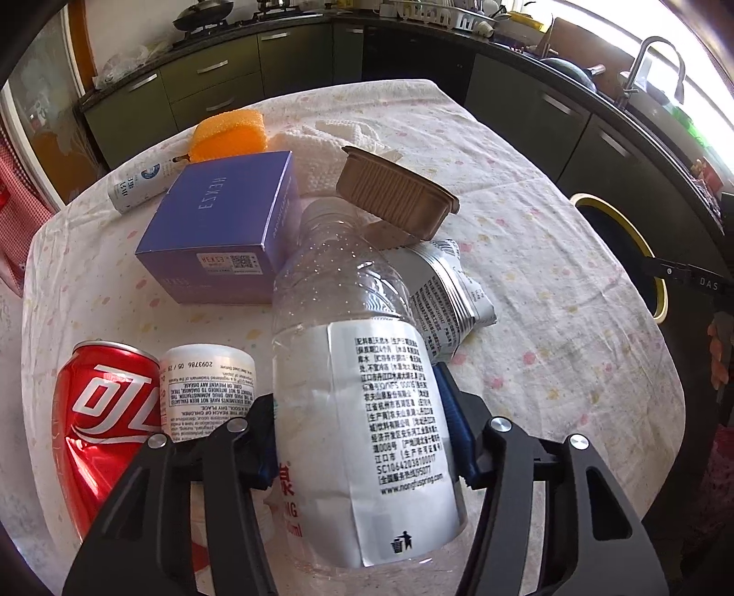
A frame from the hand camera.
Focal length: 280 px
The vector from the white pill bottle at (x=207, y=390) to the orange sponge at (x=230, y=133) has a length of 15.4 centimetres.
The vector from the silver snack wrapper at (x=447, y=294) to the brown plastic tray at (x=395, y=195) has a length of 5.2 centimetres.
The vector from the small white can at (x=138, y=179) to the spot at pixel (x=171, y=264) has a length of 15.8 centimetres.
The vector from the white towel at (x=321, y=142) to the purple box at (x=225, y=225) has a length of 11.5 centimetres.
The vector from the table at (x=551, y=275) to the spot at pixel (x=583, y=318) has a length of 4.2 centimetres.
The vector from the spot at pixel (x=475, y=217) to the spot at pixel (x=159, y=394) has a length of 23.1 centimetres.
